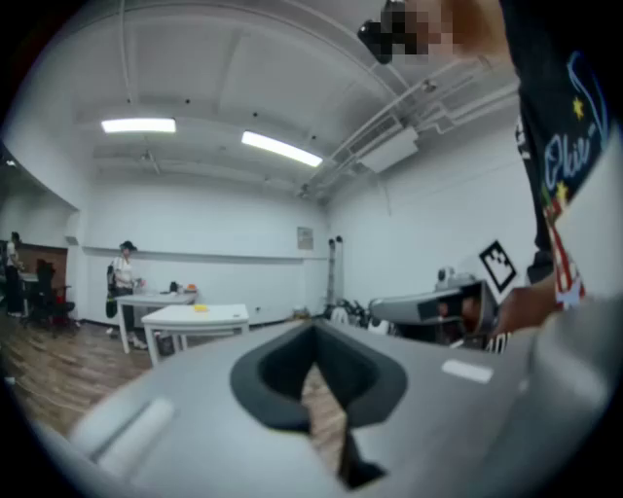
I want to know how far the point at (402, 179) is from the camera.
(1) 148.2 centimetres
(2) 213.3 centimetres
2
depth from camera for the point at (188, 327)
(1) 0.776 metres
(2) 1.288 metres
1
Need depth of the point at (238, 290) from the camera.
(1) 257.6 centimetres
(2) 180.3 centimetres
1
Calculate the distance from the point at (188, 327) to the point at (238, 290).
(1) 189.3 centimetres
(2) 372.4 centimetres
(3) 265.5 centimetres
1
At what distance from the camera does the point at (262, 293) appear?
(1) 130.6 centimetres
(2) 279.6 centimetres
2
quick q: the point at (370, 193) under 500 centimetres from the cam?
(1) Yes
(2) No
1
